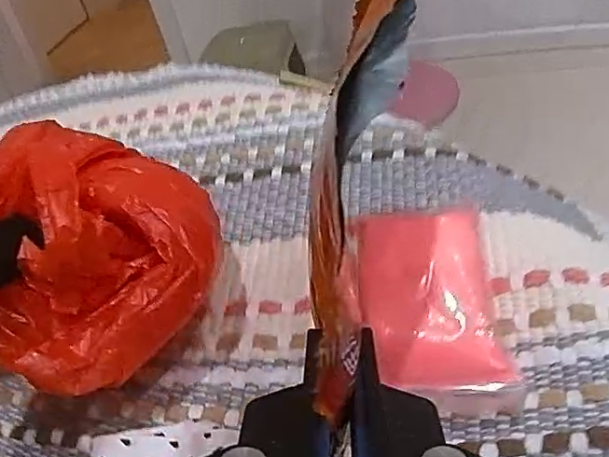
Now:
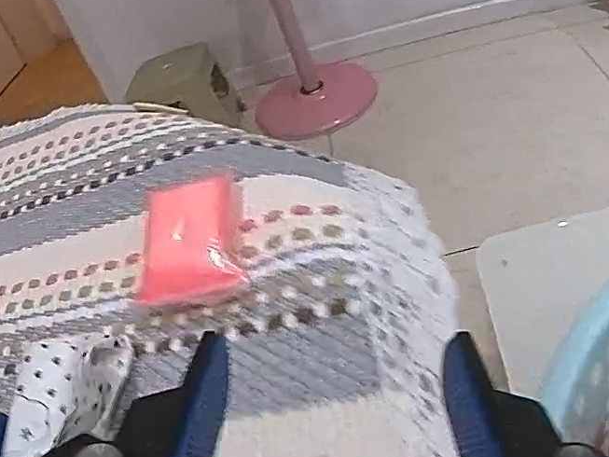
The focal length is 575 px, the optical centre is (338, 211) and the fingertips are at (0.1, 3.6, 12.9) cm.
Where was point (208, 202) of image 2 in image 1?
[454, 244]
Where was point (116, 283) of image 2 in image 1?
[282, 340]
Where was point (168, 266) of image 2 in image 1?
[397, 333]
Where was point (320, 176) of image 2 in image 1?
[570, 223]
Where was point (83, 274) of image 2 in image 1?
[225, 313]
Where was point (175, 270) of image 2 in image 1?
[409, 342]
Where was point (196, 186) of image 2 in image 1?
[435, 217]
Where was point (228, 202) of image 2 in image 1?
[479, 248]
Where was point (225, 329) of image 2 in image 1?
[477, 445]
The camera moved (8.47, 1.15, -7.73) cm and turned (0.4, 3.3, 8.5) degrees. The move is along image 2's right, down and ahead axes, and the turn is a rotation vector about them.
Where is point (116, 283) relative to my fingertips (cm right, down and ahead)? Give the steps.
In image 1: (282, 340)
Lens distortion: too large to triangulate
Estimated depth: about 26.0 cm
Right of the camera: about -10.7 cm
Down from the camera: about 3.5 cm
From the fingertips = (right, down, depth) - fingertips = (-10.7, 3.5, 26.0) - (0.1, 3.6, 12.9) = (-10.8, -0.1, 13.1) cm
Would closing now pinch that exact spot? no
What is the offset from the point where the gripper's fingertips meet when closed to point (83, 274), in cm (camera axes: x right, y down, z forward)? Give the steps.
In image 1: (225, 313)
Lens distortion: too large to triangulate
Estimated depth: about 27.1 cm
Right of the camera: about -13.0 cm
Down from the camera: about 3.2 cm
From the fingertips = (right, down, depth) - fingertips = (-13.0, 3.2, 27.1) - (0.1, 3.6, 12.9) = (-13.1, -0.4, 14.2) cm
Would closing now pinch that exact spot? no
